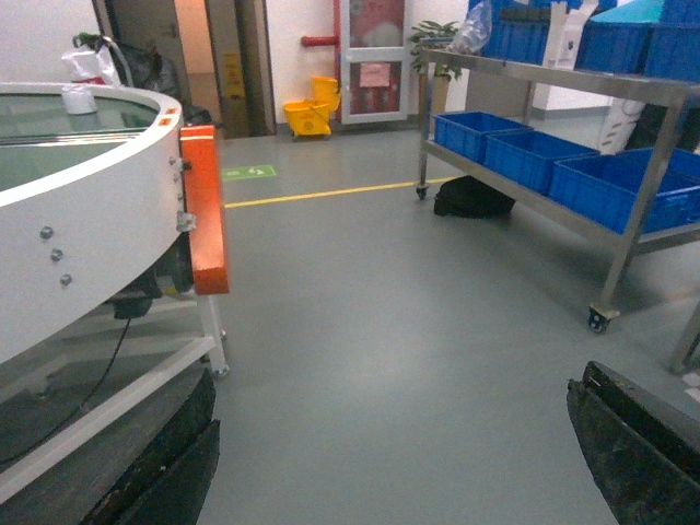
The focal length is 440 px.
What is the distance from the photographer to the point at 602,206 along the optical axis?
64.59 inches

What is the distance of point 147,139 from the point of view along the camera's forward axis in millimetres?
948

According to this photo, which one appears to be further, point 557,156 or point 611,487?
point 557,156

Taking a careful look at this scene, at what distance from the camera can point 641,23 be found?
5.244 ft

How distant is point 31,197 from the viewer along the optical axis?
0.678 meters

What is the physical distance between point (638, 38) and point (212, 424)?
6.842 ft

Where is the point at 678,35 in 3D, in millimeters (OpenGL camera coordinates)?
(1112, 831, -1532)

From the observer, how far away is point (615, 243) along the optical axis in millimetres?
1567

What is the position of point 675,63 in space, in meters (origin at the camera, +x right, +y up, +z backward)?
(1.118, 0.743, -1.553)

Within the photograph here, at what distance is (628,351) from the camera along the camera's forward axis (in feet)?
5.308

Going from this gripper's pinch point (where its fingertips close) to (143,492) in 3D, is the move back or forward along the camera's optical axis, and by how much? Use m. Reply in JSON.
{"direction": "back", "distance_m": 0.028}

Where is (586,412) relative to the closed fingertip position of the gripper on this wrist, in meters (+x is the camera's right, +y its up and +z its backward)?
(0.044, -0.010, -0.001)

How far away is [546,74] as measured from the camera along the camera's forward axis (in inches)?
68.52

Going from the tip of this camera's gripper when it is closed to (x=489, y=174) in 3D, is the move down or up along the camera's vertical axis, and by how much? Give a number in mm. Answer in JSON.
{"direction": "up", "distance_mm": 512}

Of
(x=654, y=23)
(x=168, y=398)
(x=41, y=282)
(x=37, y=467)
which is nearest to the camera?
(x=168, y=398)

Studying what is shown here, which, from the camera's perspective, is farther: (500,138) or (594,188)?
(500,138)

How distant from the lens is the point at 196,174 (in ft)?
3.573

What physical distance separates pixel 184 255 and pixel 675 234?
1.667 meters

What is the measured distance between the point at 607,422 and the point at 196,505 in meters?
0.105

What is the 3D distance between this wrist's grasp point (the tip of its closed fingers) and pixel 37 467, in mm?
1265

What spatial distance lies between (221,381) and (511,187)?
1502mm

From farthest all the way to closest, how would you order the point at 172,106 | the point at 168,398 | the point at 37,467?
the point at 172,106, the point at 37,467, the point at 168,398

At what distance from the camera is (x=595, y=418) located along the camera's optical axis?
9.8 centimetres

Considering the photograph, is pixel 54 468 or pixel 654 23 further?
pixel 654 23

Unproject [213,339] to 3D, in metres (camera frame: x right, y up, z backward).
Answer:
(-0.466, -0.213, -1.420)

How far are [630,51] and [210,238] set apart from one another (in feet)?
5.544

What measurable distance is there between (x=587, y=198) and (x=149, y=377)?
1.649 m
